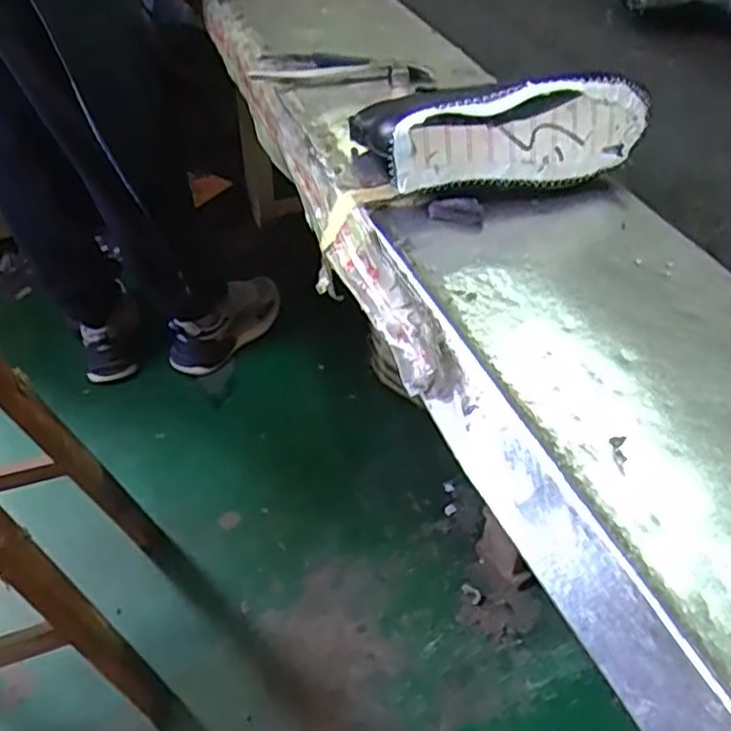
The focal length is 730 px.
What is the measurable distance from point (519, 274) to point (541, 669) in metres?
0.710

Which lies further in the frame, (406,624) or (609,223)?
(406,624)

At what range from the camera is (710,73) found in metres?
0.899

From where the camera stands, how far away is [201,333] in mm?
1397

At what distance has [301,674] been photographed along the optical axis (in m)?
1.045

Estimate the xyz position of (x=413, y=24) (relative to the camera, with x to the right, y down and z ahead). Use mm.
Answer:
(58, -412, 886)

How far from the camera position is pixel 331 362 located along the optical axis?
4.861ft

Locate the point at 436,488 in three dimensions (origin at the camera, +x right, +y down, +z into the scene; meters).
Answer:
(0.122, 0.211, 1.266)

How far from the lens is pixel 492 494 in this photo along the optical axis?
0.440 meters

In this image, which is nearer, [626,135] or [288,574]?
[626,135]

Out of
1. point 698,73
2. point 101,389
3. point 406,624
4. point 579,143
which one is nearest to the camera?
point 579,143

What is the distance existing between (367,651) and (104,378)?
724 mm

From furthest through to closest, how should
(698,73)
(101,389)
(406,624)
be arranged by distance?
1. (101,389)
2. (406,624)
3. (698,73)

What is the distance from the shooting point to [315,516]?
1.224 meters

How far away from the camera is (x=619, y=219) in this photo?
61.0cm

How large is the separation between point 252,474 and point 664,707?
100.1 cm

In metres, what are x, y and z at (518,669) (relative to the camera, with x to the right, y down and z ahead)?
(0.219, 0.434, 1.049)

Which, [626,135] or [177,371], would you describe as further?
[177,371]

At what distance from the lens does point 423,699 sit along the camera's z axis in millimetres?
1023

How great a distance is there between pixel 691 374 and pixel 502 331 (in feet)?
0.408

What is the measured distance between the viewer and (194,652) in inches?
42.73

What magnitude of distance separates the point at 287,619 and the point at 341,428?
1.287 ft

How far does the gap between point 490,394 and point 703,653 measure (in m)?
0.189
